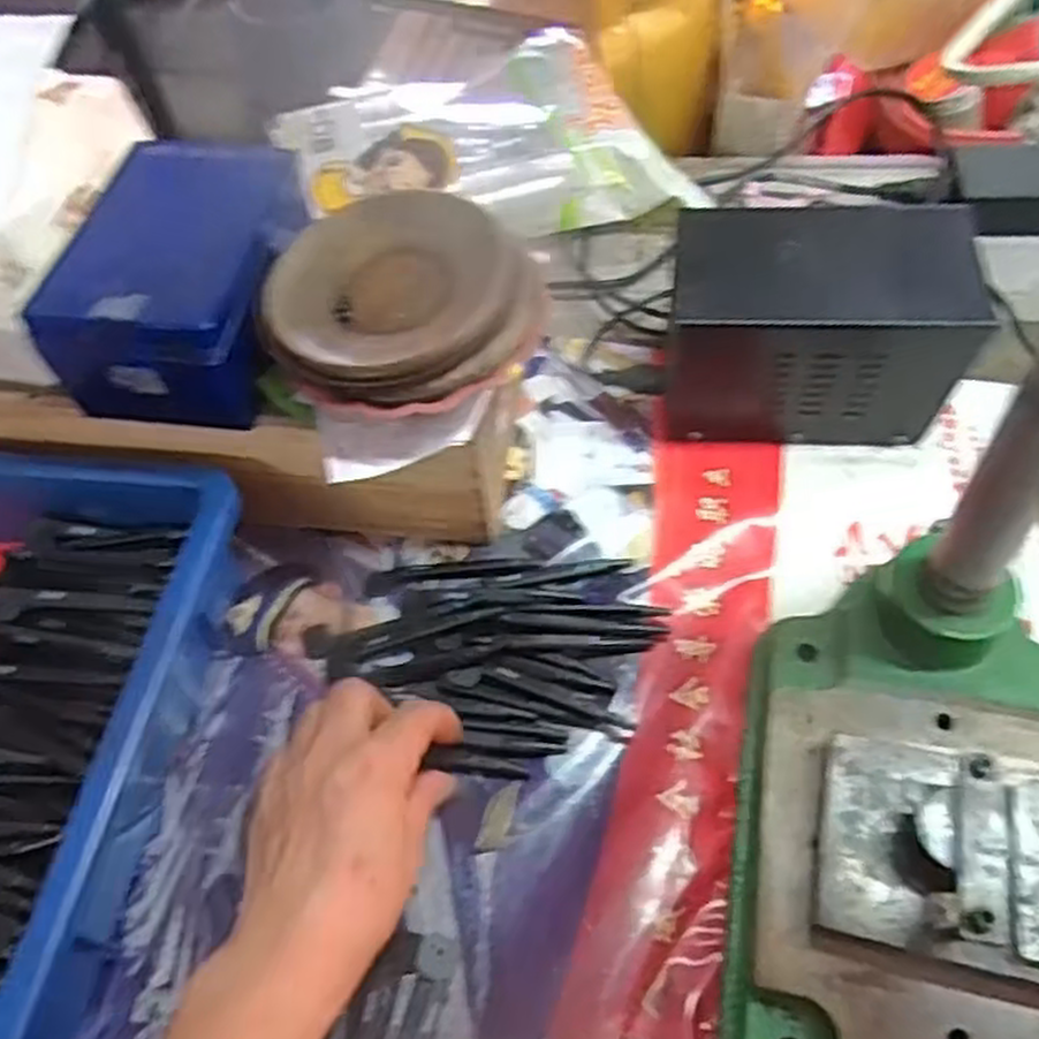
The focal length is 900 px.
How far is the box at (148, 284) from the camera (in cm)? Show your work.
Edge pixels: (166, 141), (166, 424)
Actual size ≈ 14.1 cm
Size in pixels = 424 - 141 = 283 px
Depth = focal length · actual size / size in pixels = 900 · 14.1 / 283 = 44.8 cm
